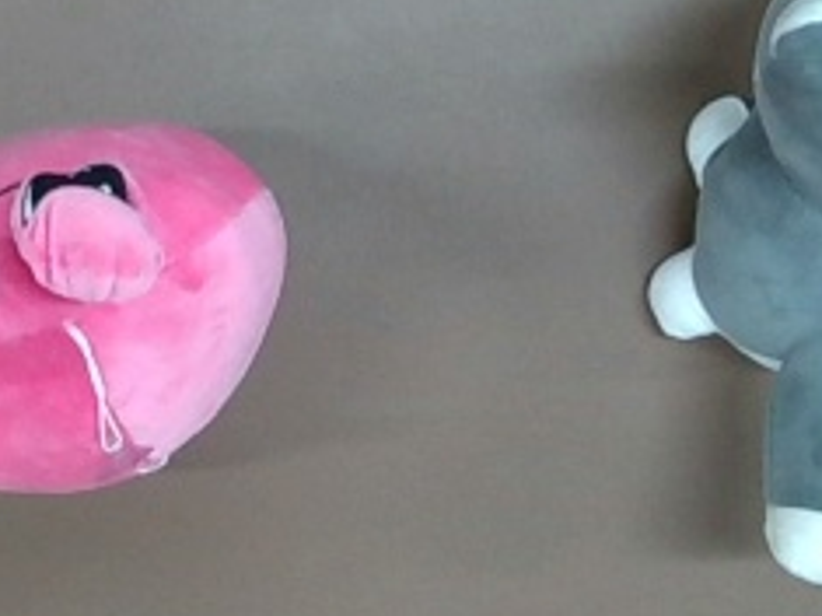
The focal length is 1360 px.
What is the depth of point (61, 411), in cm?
49.2
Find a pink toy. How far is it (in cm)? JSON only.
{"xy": [61, 306], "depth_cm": 46.9}
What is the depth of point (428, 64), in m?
0.627
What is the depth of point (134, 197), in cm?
46.6
